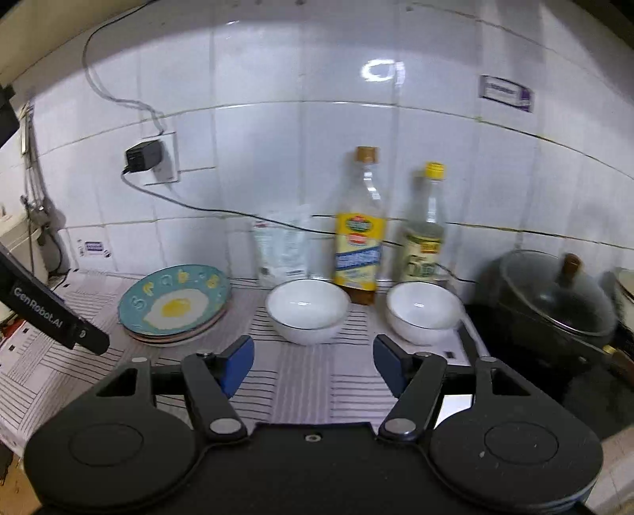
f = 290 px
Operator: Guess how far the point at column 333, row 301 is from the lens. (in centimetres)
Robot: 44.4 cm.
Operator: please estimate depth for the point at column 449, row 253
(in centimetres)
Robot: 53.8 cm.
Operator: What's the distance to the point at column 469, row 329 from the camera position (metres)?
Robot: 0.444 m.
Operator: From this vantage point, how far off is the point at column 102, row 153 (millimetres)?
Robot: 449 mm.
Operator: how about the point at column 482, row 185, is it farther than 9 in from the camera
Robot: Yes.
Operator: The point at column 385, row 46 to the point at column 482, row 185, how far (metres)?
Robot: 0.298 m.
